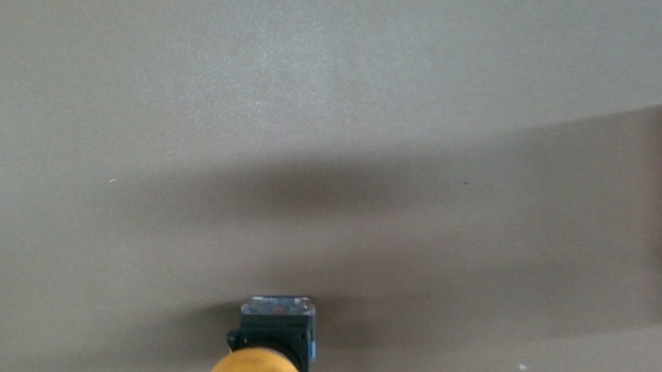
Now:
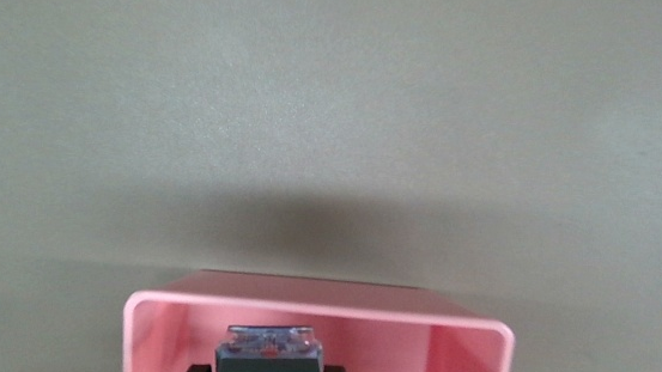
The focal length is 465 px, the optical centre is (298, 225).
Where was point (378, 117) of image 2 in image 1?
out of view
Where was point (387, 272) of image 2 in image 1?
out of view
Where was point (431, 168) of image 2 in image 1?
out of view
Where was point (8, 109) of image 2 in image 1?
out of view
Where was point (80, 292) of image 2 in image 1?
[562, 156]
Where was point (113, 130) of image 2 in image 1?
out of view
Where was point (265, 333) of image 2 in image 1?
moved
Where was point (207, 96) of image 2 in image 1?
out of view
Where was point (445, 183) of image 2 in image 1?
out of view
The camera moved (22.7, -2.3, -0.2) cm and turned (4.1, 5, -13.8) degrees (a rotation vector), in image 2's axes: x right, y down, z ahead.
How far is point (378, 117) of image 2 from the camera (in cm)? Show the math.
Match in image 1: out of view, so can't triangulate
Depth ≈ 23.3 cm
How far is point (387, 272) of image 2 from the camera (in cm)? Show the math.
Match in image 1: out of view, so can't triangulate
Depth ≈ 24.3 cm
